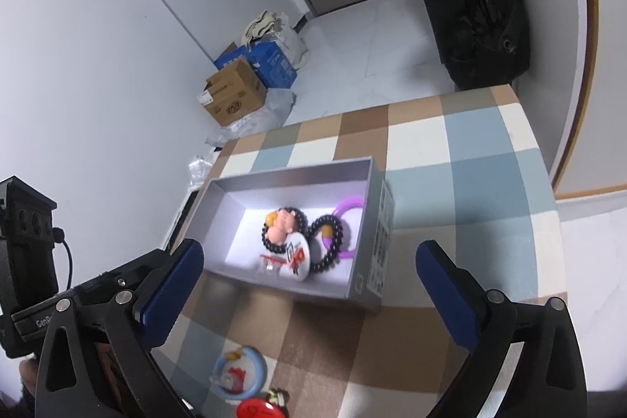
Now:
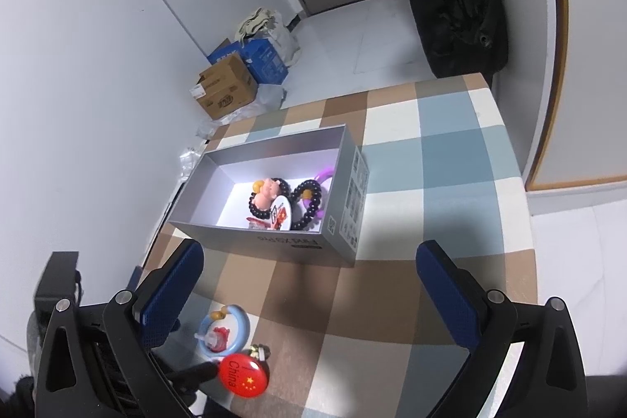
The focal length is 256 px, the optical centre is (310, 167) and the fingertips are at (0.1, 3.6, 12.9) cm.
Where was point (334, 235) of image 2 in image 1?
[362, 292]
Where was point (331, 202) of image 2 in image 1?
[358, 255]
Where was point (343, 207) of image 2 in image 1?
[371, 257]
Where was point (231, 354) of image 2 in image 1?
[248, 398]
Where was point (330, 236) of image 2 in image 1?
[358, 295]
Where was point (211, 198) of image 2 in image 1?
[220, 227]
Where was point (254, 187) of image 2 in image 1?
[266, 219]
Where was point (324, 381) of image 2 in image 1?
out of view
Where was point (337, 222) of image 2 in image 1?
[364, 278]
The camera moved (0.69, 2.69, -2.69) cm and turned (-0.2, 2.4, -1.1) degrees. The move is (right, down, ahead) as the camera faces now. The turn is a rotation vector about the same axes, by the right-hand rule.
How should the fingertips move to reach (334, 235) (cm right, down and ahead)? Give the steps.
In image 1: (362, 292)
Lens distortion: too large to triangulate
Depth ≈ 15.9 cm
Right of the camera = (x - centre x) * depth / focal length = (334 - 310) * 15.9 / 256 = 1.5 cm
Down from the camera = (y - centre y) * depth / focal length = (235 - 167) * 15.9 / 256 = 4.2 cm
Offset = (right, down, depth) - fingertips = (1.5, 4.2, 15.9) - (0.1, 3.6, 12.9) = (1.4, 0.6, 3.0) cm
Would the fingertips close on that exact spot? no
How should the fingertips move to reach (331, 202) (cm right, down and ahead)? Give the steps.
In image 1: (358, 255)
Lens distortion: too large to triangulate
Depth ≈ 15.9 cm
Right of the camera = (x - centre x) * depth / focal length = (331 - 310) * 15.9 / 256 = 1.3 cm
Down from the camera = (y - centre y) * depth / focal length = (202 - 167) * 15.9 / 256 = 2.2 cm
Offset = (right, down, depth) - fingertips = (1.3, 2.2, 15.9) - (0.1, 3.6, 12.9) = (1.2, -1.4, 3.0) cm
Would the fingertips close on that exact spot? no
